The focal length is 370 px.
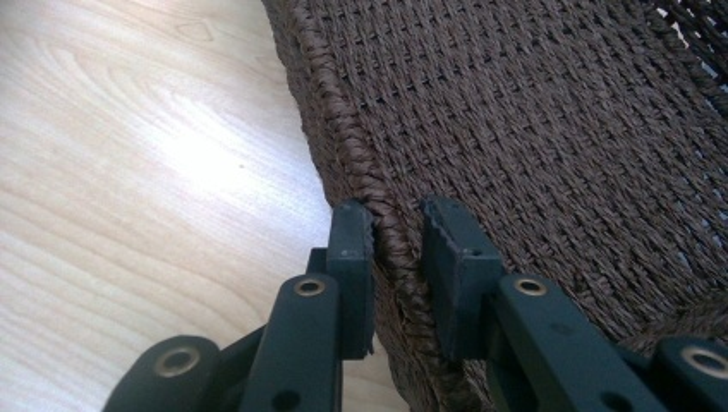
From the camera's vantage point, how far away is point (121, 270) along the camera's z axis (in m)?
0.214

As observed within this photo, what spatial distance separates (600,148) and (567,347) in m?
0.207

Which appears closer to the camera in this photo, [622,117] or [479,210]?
[479,210]

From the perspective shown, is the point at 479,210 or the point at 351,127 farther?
the point at 479,210

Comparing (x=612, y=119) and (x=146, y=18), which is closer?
(x=612, y=119)

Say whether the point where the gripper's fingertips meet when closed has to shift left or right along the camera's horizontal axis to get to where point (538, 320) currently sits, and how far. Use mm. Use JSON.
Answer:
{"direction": "right", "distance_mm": 20}

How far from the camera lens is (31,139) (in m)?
0.243

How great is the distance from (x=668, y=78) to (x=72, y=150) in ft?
1.276

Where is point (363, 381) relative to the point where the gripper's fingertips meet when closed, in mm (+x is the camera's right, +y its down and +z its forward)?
(-9, 85, 81)

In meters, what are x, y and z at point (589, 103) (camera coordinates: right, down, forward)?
(0.141, -0.063, 0.231)

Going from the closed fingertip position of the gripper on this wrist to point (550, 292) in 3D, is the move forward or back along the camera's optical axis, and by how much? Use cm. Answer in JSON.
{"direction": "back", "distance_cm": 4.5}

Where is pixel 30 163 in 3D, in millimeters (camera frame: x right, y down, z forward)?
(-214, -27, 238)

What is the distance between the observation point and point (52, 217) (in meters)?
0.226

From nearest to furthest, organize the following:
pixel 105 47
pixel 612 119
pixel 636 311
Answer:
pixel 636 311 → pixel 612 119 → pixel 105 47

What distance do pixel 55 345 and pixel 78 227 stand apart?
67 millimetres

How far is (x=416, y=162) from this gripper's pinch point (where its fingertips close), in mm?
104

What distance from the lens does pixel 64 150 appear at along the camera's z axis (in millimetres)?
240

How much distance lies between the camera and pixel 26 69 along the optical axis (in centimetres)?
26.1

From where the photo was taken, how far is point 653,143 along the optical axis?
8.81 inches

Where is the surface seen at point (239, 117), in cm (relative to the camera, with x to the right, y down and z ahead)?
(-8.1, -5.8, 24.5)

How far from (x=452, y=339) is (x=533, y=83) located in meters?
0.208

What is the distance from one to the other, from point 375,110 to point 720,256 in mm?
203

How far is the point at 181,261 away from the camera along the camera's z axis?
0.215 meters

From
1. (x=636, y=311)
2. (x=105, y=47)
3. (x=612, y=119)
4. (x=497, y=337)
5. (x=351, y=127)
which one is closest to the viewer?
(x=497, y=337)

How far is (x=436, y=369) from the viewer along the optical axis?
0.088 meters

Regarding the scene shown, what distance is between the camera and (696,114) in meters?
0.231

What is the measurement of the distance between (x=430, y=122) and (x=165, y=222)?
0.553 ft
